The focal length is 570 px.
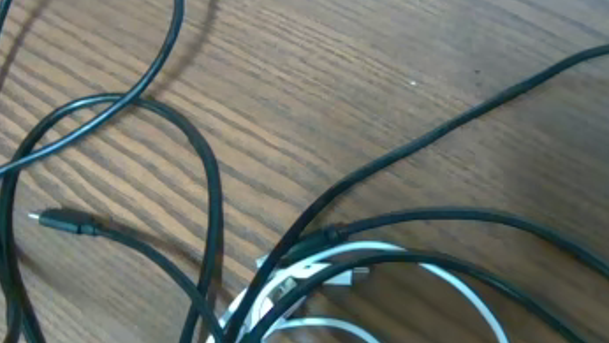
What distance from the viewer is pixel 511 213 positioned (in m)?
0.238

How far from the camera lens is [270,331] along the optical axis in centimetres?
22.5

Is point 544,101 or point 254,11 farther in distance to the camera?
point 254,11

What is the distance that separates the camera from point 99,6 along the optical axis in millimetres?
311

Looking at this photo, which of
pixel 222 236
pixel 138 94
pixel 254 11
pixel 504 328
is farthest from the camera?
pixel 254 11

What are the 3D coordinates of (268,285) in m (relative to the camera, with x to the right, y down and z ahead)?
(-0.015, 0.046, 0.229)

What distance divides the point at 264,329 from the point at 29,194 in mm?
134

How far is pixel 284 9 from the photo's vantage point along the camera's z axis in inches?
11.67

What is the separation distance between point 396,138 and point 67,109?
15.9 cm

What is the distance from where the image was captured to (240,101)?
0.276 m

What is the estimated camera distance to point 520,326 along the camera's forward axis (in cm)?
21.8

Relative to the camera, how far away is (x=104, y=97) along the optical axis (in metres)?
0.282

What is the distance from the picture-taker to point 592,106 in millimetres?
256

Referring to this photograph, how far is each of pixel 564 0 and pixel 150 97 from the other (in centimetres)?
20.5

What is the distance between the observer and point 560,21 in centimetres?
27.7

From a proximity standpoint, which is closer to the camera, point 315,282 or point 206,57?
point 315,282

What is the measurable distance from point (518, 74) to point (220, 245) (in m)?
0.156

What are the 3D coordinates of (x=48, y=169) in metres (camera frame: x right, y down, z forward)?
(-0.121, -0.001, 0.271)

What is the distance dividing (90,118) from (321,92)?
0.369 ft

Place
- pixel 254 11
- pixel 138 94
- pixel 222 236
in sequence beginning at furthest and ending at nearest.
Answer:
pixel 254 11
pixel 138 94
pixel 222 236

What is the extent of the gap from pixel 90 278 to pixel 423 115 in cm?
16.4

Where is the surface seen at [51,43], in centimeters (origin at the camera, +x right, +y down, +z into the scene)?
(-13.1, -6.6, 30.3)

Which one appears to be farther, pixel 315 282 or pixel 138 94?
pixel 138 94
